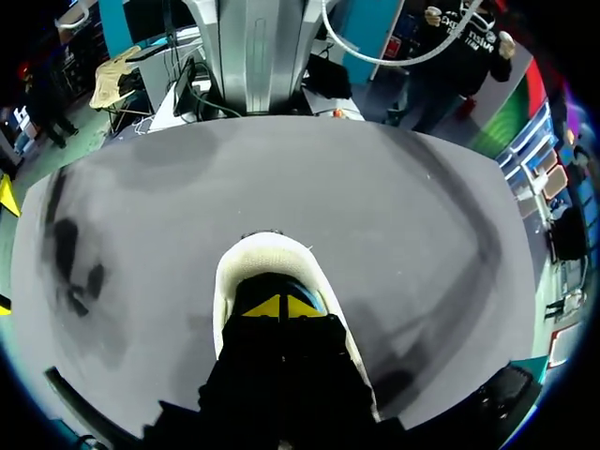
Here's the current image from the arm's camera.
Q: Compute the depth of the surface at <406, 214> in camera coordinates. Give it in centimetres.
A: 24 centimetres.
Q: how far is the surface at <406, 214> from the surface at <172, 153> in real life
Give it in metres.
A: 0.34 metres.
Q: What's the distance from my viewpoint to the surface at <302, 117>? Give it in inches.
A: 11 inches.
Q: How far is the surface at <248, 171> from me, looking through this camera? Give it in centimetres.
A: 23 centimetres.
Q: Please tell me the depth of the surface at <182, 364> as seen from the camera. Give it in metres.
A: 0.14 metres.
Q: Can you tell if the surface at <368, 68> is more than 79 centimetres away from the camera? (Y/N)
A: Y.
